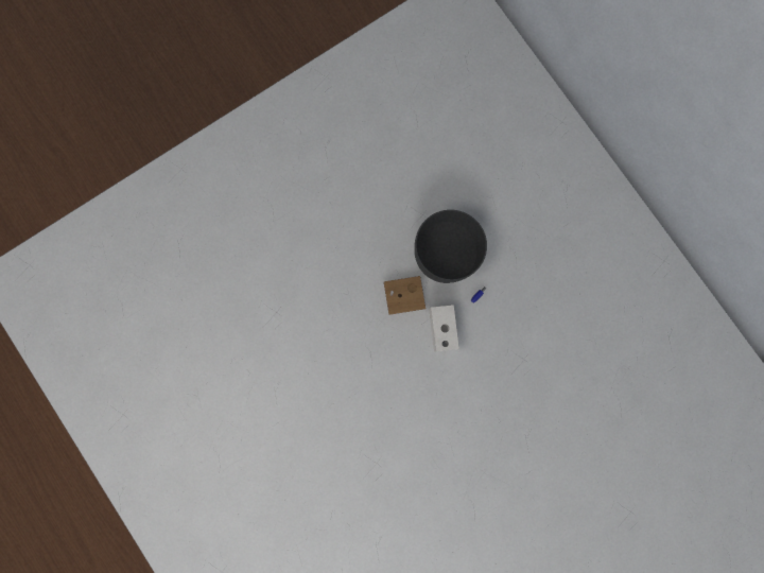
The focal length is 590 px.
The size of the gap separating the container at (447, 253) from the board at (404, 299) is 8 millimetres.
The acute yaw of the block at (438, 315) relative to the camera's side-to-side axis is 84 degrees.
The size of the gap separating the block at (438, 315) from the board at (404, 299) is 7 millimetres.
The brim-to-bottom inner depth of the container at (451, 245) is 68 millimetres.
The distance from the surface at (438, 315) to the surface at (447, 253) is 131 millimetres.
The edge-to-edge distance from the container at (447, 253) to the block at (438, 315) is 42 millimetres.
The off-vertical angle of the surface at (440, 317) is 89 degrees.
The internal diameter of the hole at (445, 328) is 16 millimetres.
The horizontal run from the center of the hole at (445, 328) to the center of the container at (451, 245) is 150 millimetres.
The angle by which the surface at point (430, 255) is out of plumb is 90 degrees.
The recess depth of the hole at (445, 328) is 22 millimetres.
